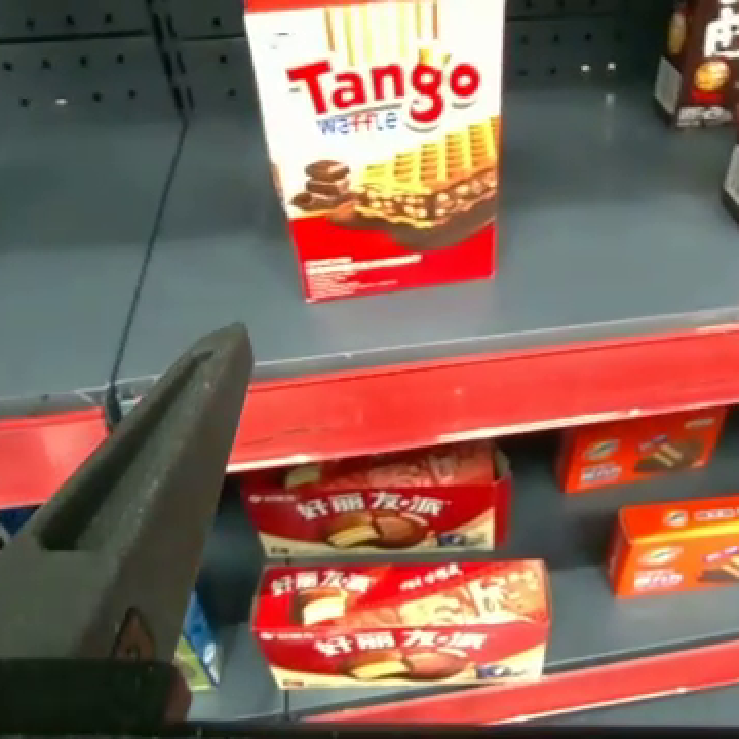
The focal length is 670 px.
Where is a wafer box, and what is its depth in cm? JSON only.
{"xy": [376, 70], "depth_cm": 25.9}
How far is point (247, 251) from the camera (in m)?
0.359
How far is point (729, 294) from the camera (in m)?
0.330
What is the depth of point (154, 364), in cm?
29.3
